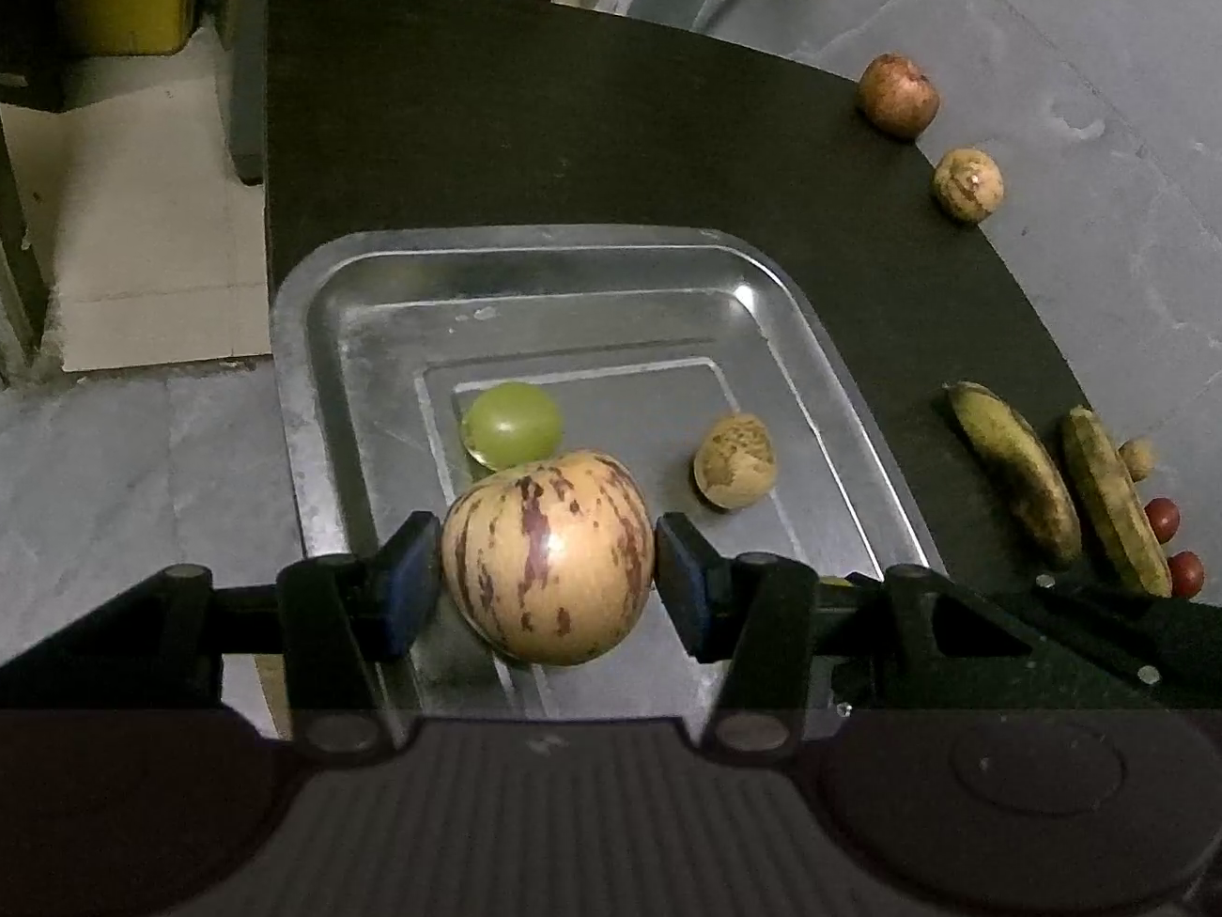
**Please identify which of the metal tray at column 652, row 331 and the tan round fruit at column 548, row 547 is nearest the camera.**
The tan round fruit.

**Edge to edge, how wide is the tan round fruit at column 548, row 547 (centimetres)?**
4.4 centimetres.

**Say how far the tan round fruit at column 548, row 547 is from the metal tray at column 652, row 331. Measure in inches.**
5.5 inches.

